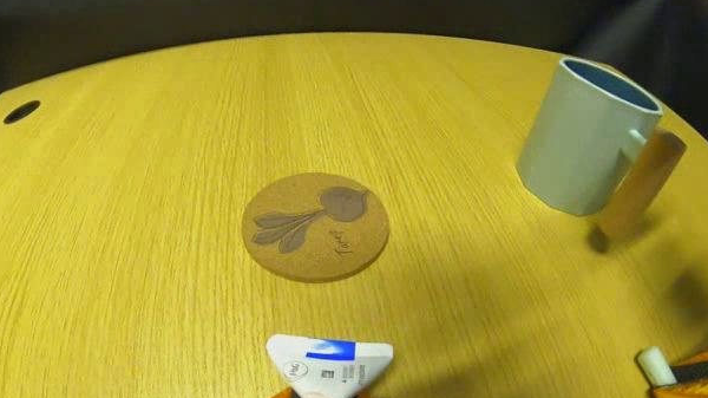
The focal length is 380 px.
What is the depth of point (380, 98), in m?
0.352
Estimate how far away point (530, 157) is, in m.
0.253
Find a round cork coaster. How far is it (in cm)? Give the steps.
Location: (315, 226)
Edge pixels: (242, 227), (389, 227)
Apparent size = 389 - 242 = 147 px
Real size ≈ 9.2 cm
Depth = focal length · real size / apparent size = 380 · 9.2 / 147 = 23.8 cm
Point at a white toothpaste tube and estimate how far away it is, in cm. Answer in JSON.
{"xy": [330, 364], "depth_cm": 14.7}
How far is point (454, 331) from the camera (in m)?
0.187
